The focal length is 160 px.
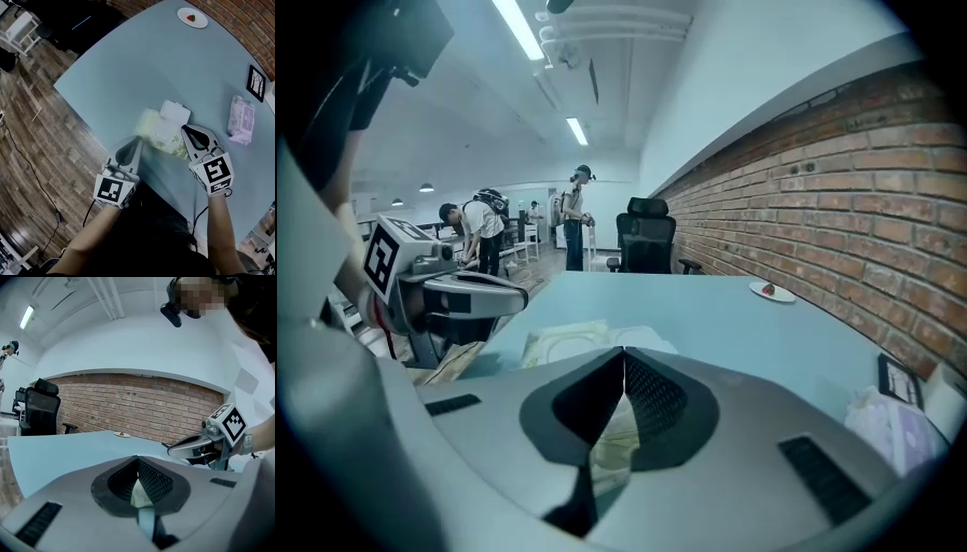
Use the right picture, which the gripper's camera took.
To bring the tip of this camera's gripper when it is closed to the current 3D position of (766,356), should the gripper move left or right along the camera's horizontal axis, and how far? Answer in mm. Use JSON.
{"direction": "right", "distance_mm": 237}

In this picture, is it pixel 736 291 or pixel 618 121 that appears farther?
pixel 618 121

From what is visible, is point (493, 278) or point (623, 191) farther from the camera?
point (623, 191)

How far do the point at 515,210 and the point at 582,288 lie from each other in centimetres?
542.2

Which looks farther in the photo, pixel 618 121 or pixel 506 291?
pixel 618 121

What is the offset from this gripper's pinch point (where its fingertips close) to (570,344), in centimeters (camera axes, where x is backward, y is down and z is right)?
(-4.4, 2.0, -4.7)

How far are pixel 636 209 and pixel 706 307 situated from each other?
3.751 ft

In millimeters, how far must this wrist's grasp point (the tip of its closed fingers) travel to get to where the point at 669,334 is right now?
191

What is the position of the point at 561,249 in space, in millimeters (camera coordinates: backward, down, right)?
(-4943, -698, -1980)

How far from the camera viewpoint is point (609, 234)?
15.054 feet

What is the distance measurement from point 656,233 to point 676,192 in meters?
0.696

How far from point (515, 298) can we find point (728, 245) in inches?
38.96

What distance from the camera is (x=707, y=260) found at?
1.050m

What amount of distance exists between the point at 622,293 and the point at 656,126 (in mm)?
2685

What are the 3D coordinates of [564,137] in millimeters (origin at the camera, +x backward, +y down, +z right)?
(-3526, -3630, -1634)

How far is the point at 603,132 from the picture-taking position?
3.161m

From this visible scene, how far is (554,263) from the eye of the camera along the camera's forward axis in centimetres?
339.5

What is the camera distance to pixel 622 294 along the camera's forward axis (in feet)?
1.360

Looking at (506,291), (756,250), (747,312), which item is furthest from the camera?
(756,250)

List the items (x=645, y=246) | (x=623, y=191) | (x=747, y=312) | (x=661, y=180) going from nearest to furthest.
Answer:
(x=747, y=312)
(x=645, y=246)
(x=661, y=180)
(x=623, y=191)

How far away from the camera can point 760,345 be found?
0.221 m

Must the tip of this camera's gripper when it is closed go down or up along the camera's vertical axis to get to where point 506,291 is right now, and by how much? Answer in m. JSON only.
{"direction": "up", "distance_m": 0.034}

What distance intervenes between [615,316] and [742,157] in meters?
0.969

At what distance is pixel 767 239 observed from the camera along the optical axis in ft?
1.781

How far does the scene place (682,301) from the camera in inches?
15.29

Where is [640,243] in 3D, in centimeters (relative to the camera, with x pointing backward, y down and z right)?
(-137.5, -24.4, 13.7)

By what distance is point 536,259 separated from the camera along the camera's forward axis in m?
3.668
